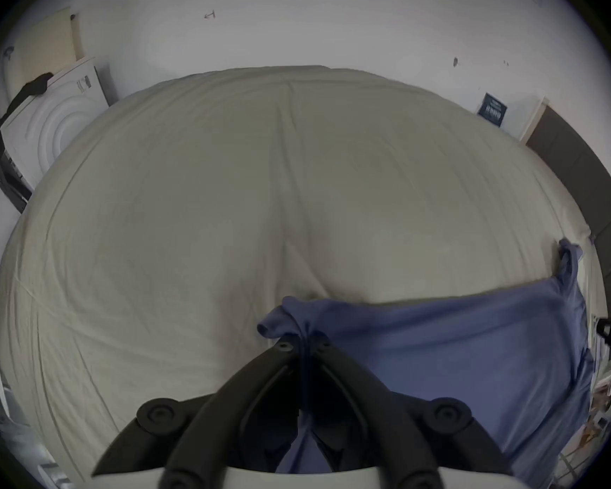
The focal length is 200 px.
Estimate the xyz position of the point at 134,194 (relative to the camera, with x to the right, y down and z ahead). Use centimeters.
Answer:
(-20.2, -6.0, 17.5)

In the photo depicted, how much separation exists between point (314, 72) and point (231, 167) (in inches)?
19.24

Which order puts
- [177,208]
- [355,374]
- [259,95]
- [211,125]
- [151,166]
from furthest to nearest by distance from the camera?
[259,95], [211,125], [151,166], [177,208], [355,374]

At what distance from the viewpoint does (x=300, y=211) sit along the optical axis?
0.168 meters

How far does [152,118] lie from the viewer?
0.288 m

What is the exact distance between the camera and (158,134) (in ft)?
0.800

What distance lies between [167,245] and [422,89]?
0.852m

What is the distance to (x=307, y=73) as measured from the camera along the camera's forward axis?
426mm

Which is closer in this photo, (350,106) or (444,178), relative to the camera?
(444,178)

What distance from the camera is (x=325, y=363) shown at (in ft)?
0.248

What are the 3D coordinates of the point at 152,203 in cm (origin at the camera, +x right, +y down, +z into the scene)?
(-16.2, -4.4, 16.9)

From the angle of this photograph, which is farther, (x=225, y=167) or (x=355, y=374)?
(x=225, y=167)

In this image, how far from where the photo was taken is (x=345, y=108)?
0.936 ft

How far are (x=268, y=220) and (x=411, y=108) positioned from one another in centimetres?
42.4

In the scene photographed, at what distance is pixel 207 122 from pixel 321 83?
11.21 inches

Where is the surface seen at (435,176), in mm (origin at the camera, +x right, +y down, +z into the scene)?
(162, -85, 208)

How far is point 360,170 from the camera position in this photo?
0.198m

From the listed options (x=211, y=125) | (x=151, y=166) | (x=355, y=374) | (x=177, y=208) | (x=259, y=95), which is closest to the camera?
(x=355, y=374)

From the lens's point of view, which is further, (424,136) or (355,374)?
(424,136)

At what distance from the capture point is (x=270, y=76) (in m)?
0.395

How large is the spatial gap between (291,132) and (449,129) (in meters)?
0.345

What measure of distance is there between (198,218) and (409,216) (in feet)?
0.639

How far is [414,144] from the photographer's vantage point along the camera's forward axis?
0.798ft
